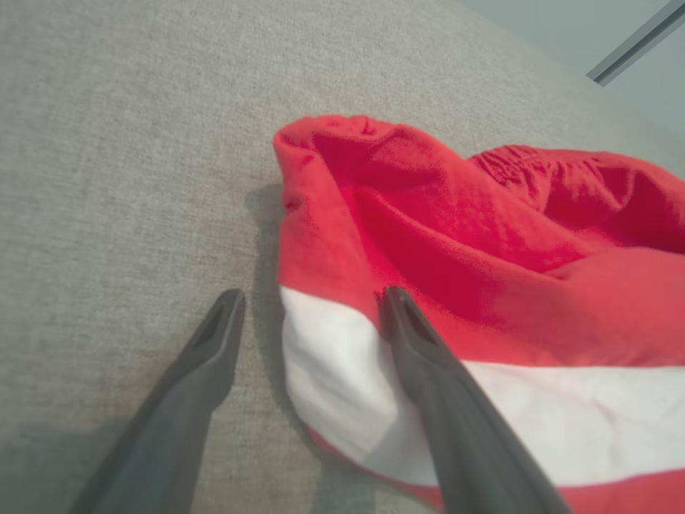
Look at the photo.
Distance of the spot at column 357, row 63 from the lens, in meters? Its depth is about 0.175 m.
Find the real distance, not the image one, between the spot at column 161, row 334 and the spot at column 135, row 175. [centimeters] Roughly 4.9 cm in a straight line.
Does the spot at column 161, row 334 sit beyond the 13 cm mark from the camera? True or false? false
